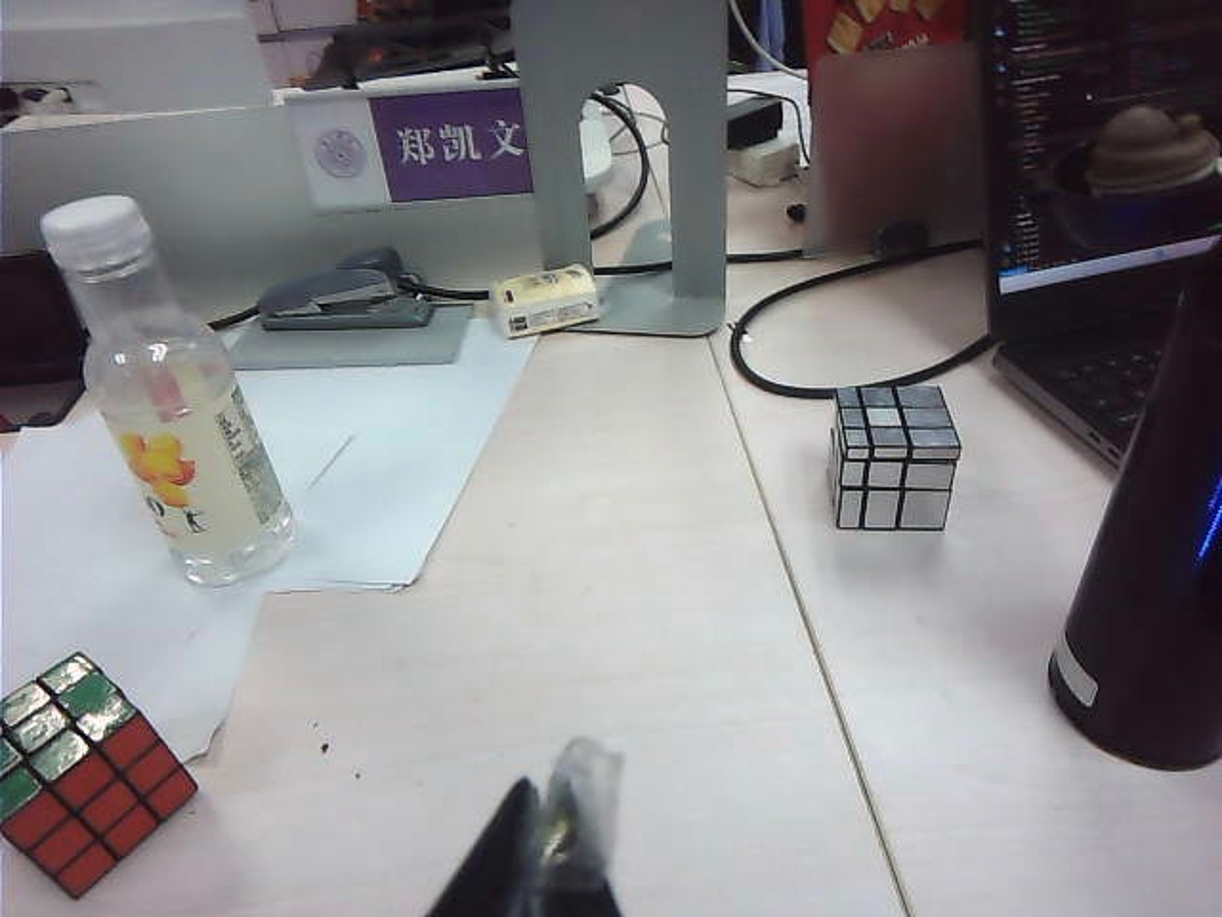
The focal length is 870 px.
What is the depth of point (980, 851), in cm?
33.5
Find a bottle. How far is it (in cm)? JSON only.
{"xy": [168, 405], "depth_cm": 41.4}
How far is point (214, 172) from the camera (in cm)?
66.6
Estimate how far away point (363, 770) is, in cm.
37.9
